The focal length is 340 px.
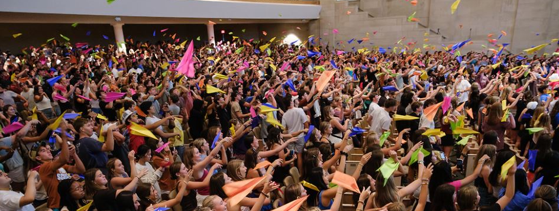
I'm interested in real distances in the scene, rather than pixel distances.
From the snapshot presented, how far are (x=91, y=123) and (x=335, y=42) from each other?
18.8m

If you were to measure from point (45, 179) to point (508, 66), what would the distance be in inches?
533

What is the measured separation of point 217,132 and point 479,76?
8.66m

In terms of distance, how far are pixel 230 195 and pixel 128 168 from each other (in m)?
2.12

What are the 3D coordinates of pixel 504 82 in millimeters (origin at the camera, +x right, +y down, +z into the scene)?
(5978, -613, 8998)

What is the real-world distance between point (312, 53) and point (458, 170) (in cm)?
1000

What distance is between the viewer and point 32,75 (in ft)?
28.3

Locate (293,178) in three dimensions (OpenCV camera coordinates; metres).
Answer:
(0.16, 0.87, 4.02)

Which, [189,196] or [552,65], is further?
[552,65]

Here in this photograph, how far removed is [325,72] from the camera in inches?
288

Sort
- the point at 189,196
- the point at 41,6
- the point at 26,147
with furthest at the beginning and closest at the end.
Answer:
1. the point at 41,6
2. the point at 26,147
3. the point at 189,196

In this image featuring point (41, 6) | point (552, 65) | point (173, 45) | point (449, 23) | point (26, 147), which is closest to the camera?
point (26, 147)

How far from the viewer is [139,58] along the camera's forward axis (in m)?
11.0

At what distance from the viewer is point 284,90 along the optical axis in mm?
8205

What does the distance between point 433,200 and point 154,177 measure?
9.68 ft

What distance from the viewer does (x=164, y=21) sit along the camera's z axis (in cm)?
1537

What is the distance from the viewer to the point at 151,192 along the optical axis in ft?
10.9

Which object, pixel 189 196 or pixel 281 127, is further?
pixel 281 127

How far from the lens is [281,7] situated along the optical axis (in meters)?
19.3

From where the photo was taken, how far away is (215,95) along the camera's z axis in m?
7.24

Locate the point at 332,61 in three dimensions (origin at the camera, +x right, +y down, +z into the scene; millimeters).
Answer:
(1874, -1560, 12017)

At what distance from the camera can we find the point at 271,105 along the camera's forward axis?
6038 millimetres

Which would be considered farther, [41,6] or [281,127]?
[41,6]
